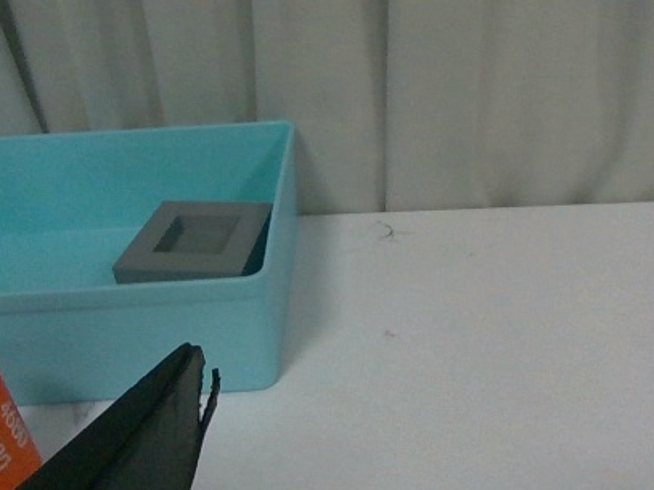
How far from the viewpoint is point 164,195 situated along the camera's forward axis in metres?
0.613

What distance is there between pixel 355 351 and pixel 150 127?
286 mm

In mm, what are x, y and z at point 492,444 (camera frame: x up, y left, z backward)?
(-124, -103, -397)

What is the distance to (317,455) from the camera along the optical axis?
40.2 cm

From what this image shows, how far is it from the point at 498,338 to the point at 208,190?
30.0 cm

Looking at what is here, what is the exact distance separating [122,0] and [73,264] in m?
0.232

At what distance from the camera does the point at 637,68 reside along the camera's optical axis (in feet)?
1.703

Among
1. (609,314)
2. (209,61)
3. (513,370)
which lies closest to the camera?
(513,370)

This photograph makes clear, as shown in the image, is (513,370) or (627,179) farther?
(627,179)

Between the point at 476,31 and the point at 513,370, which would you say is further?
the point at 476,31

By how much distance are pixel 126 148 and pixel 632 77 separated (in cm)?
45.3

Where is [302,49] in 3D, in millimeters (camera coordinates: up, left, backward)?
(164, 20, -530)

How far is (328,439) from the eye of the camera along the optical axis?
0.412 metres

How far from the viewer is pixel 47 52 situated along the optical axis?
556 millimetres

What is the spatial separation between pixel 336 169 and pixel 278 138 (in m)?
0.064

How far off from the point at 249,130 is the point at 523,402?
0.325 meters

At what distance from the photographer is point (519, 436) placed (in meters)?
0.399

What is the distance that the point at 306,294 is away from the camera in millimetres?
532

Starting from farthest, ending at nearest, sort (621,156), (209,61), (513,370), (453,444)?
(621,156), (209,61), (513,370), (453,444)

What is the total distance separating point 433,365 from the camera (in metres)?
0.456

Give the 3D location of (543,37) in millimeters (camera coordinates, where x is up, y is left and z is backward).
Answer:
(174, -182, -513)

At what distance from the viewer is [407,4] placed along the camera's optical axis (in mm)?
490

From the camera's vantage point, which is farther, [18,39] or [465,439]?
[18,39]
